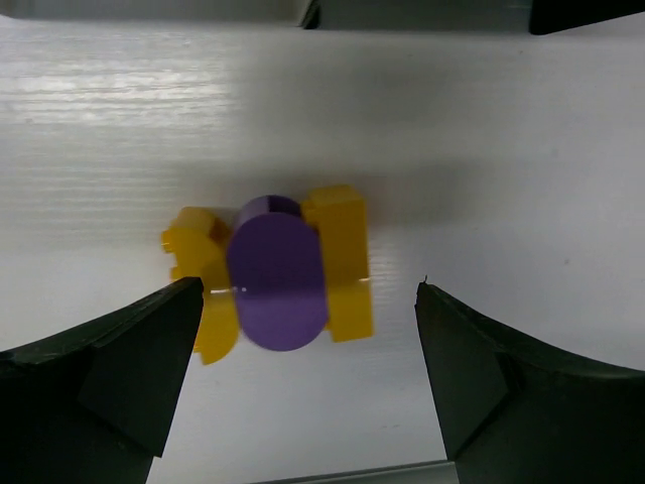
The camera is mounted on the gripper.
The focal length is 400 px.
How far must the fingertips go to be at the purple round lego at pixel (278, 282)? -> 1.7 centimetres
